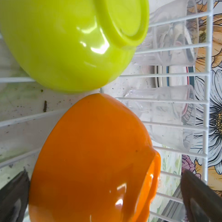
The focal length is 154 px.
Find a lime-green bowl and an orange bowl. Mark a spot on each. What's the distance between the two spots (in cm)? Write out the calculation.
Lime-green bowl: pixel (68, 27), depth ≈ 8.1 cm
Orange bowl: pixel (94, 162), depth ≈ 8.5 cm
Gap across the image ≈ 6.9 cm
Depth gap = 8.5 - 8.1 = 0.4 cm
Total distance = sqrt(gap across the image^2 + depth gap^2) = sqrt(6.9^2 + 0.4^2) = 6.9 cm
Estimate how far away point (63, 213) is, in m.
0.081
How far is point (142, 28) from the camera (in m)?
0.112
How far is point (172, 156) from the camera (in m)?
0.448
